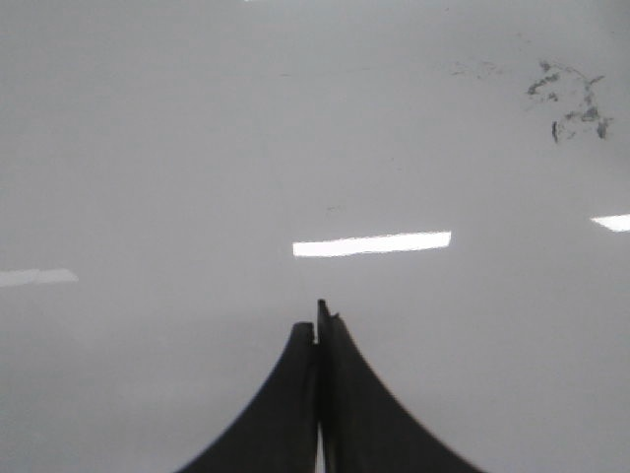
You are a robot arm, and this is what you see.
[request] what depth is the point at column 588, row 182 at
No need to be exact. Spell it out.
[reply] Three hundred twenty-eight millimetres
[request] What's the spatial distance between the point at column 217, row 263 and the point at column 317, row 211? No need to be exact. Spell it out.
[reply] Seventy-eight millimetres
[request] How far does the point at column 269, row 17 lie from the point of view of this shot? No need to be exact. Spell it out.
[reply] Three hundred fifty-five millimetres
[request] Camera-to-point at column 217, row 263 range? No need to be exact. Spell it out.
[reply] Three hundred thirty-five millimetres
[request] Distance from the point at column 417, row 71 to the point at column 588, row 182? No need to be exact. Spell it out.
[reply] One hundred thirty-seven millimetres
